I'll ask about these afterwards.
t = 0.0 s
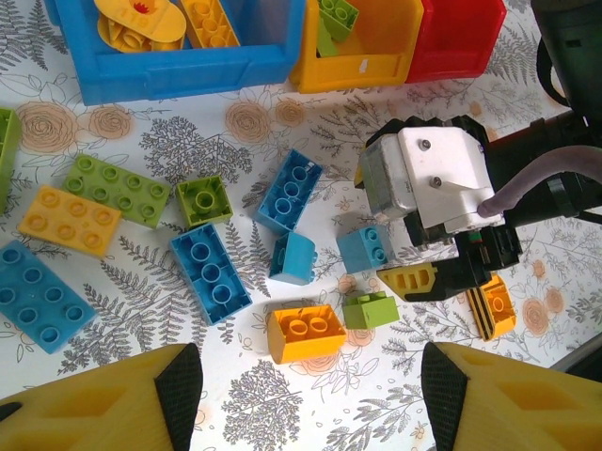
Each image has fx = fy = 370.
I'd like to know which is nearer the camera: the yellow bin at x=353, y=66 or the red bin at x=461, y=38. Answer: yellow bin
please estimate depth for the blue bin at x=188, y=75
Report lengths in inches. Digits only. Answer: 9.9
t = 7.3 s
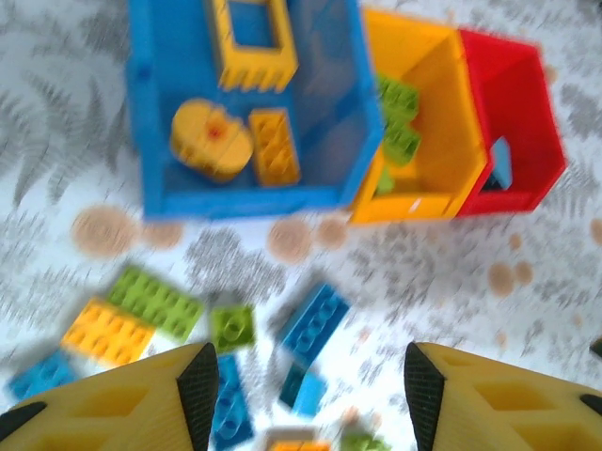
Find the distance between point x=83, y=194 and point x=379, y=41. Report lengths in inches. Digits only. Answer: 11.2
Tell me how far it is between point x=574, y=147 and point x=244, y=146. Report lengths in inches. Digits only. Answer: 19.7
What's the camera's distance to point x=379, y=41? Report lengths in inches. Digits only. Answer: 13.3
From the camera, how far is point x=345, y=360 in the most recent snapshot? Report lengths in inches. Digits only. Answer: 12.8
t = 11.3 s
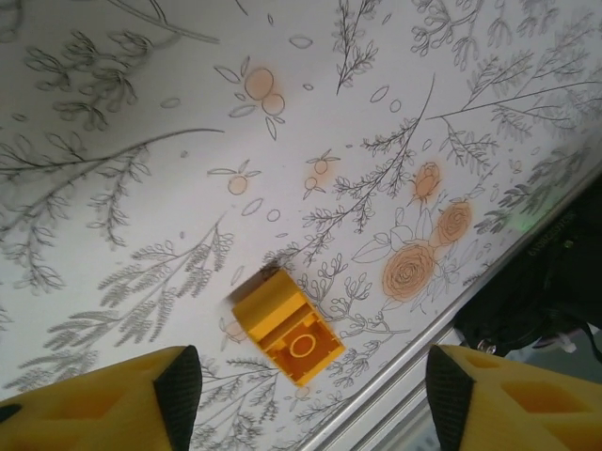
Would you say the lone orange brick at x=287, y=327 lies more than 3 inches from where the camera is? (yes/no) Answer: yes
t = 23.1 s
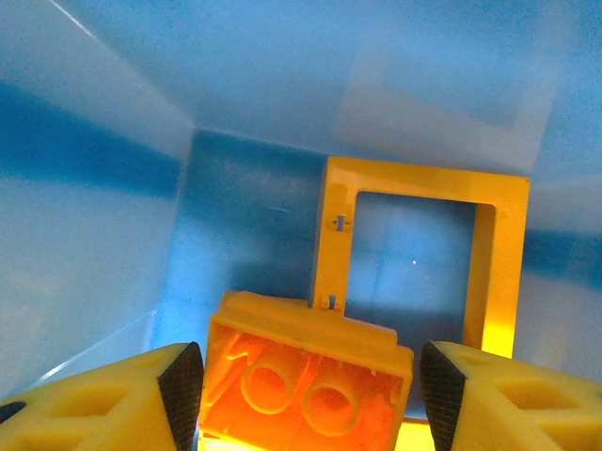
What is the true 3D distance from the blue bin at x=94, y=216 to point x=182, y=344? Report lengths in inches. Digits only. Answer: 1.5
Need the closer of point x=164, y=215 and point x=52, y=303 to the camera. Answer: point x=52, y=303
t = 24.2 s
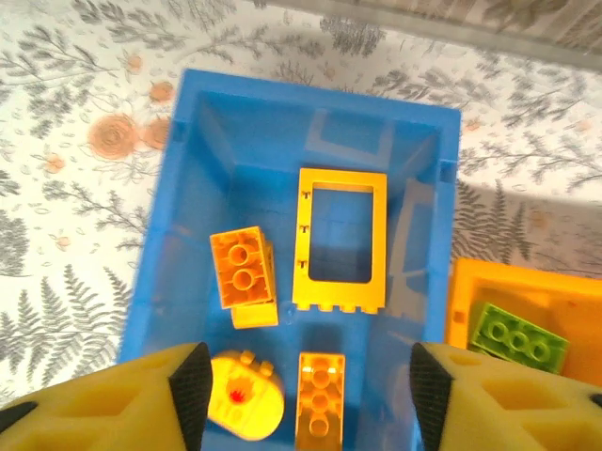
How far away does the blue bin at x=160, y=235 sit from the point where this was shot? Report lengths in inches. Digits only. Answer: 7.1
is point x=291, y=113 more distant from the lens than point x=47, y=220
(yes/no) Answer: no
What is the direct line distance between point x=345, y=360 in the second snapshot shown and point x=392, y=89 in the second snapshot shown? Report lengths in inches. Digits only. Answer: 10.6
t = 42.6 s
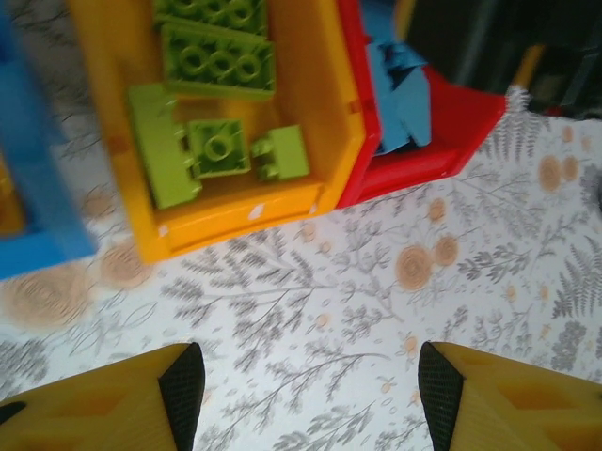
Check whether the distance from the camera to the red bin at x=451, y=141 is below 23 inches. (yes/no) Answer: yes
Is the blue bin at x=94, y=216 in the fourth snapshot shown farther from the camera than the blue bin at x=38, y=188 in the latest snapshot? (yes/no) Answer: no
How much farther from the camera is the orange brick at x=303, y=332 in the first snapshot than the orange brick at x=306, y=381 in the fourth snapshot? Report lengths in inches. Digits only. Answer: 6.2
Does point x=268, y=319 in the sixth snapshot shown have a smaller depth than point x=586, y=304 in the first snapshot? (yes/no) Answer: yes
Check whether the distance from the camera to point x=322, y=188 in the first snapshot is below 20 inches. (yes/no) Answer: yes
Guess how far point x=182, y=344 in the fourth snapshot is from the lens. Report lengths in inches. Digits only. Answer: 3.4
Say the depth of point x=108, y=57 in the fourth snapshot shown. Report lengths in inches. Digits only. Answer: 3.1
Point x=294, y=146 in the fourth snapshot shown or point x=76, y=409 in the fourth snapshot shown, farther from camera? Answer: point x=294, y=146 in the fourth snapshot shown
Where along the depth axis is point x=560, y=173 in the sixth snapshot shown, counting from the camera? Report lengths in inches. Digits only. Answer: 16.1
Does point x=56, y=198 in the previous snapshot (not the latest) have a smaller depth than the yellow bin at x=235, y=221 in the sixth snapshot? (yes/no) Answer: no
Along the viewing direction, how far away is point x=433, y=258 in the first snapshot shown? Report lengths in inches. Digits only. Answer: 14.0
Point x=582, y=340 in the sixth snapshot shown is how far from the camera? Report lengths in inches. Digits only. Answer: 17.2
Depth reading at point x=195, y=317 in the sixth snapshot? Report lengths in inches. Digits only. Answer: 9.1
